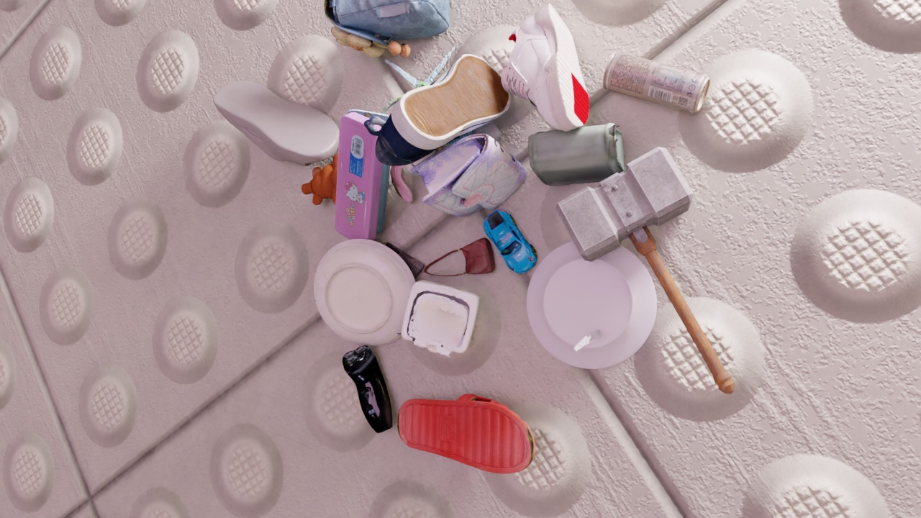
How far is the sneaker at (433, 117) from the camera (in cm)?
94.3
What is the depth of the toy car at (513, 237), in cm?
99.6
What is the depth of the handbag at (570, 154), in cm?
92.6
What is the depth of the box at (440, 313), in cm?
98.8
